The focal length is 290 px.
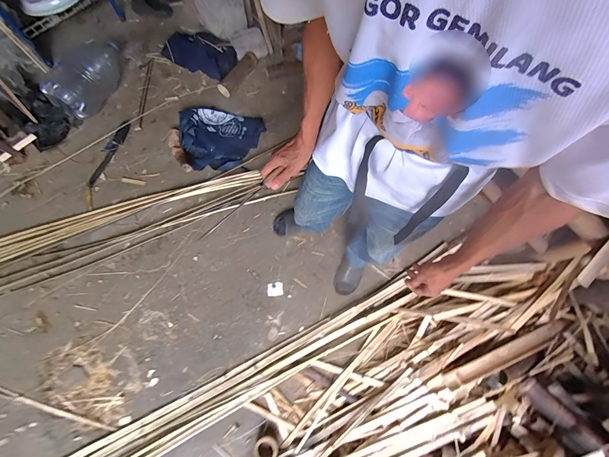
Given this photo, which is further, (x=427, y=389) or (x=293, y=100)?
(x=293, y=100)

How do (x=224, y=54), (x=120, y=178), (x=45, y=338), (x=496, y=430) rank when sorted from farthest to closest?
(x=224, y=54) > (x=120, y=178) > (x=45, y=338) > (x=496, y=430)

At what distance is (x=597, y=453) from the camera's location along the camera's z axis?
89.9 cm

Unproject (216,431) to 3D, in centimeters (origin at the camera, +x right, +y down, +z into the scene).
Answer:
(-33.7, 77.9, 110.2)

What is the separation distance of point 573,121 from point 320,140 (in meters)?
0.428

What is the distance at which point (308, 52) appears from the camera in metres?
0.443

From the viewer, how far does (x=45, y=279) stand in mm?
1275

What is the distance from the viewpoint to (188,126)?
1491 mm

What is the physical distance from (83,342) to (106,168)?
84.1 centimetres

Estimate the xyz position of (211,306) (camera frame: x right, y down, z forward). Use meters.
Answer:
(-0.412, 0.345, 1.268)

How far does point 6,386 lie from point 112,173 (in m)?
0.984

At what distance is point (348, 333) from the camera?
1.209 meters

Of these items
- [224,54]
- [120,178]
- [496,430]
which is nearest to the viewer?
[496,430]

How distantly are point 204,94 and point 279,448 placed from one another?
173.0cm

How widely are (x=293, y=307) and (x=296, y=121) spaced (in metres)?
0.995

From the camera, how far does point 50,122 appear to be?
1529 millimetres

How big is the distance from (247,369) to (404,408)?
62.8cm

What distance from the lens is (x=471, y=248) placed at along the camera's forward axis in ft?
1.572

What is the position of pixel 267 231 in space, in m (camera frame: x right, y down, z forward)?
(-0.177, 0.016, 1.386)

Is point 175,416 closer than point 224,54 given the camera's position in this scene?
Yes

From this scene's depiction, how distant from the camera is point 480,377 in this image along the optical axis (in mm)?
1127

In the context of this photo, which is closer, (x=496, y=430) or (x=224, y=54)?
(x=496, y=430)

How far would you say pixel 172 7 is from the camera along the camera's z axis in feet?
6.078
